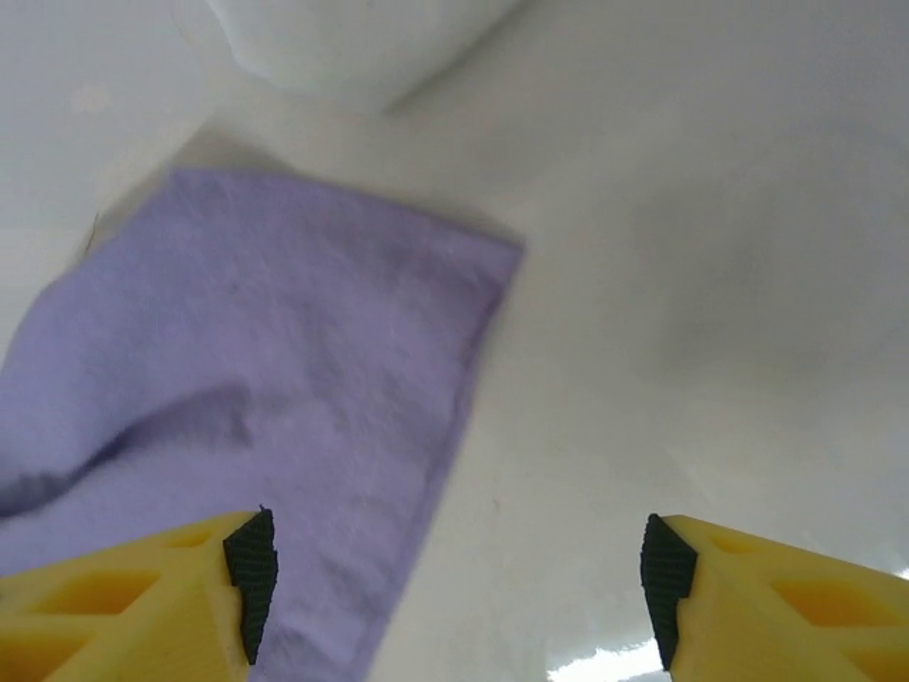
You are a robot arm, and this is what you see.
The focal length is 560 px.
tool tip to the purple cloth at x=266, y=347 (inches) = 4
